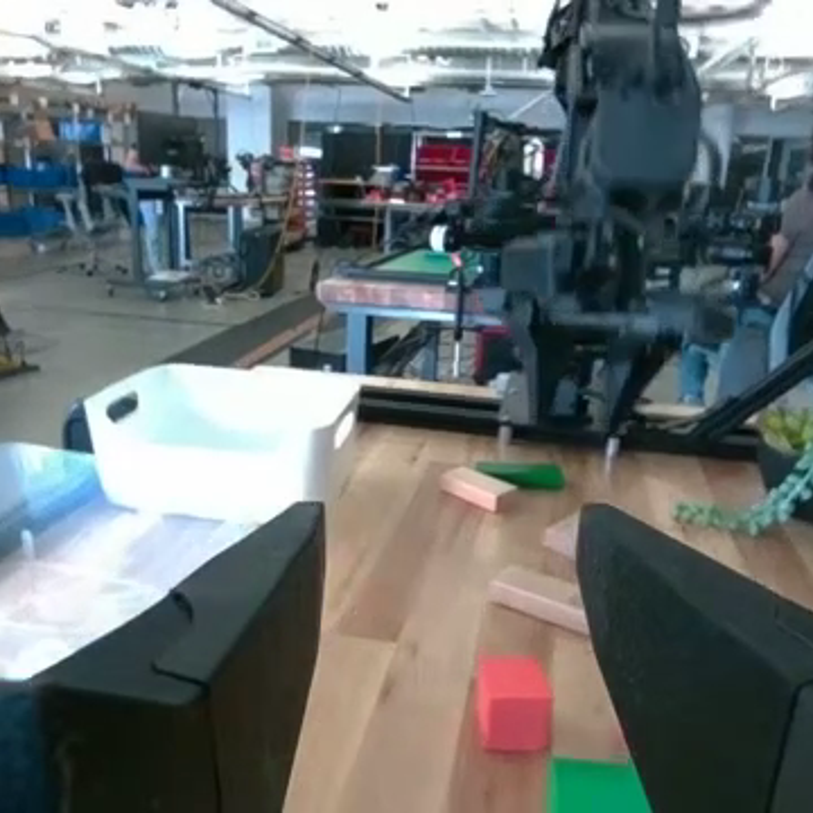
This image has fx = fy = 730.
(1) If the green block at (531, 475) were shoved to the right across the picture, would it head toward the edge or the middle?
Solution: the edge
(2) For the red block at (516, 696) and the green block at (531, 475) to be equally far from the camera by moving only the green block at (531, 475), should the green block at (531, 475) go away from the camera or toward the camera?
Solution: toward the camera
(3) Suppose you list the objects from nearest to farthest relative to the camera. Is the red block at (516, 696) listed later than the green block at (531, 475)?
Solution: no
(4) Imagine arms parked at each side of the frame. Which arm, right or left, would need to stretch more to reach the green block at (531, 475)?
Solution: left
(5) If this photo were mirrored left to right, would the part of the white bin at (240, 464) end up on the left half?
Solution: no
